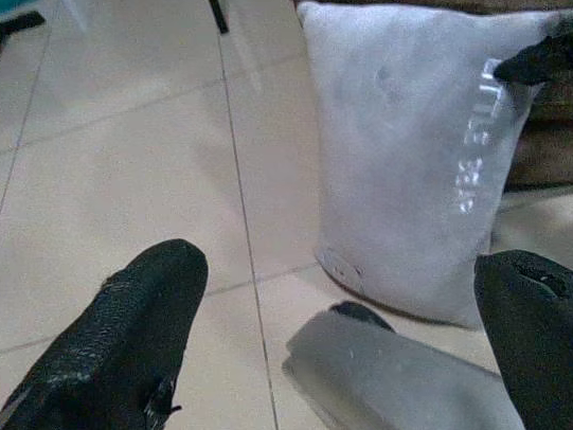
Q1. How far away from the viewer does the spot at pixel x=127, y=334 sit? Measure in inches. Leave out the unit.
A1. 2.6

Q2. Is the pillow at x=414, y=156 more remote from the camera than the spot at pixel x=247, y=145? Reply YES or NO.
A2. NO

Q3. The spot at pixel x=225, y=75 to the pillow at x=414, y=156, how far? Measure in inches. Leave out the unit.
A3. 26.3

Q4. Judging by depth only, is the spot at pixel x=225, y=75 nearer to the viewer than the spot at pixel x=330, y=247? Reply YES or NO.
A4. NO

Q5. Calculate the distance from the spot at pixel x=519, y=129 to the spot at pixel x=330, y=247. Measure in inches. Leave out the unit.
A5. 11.3

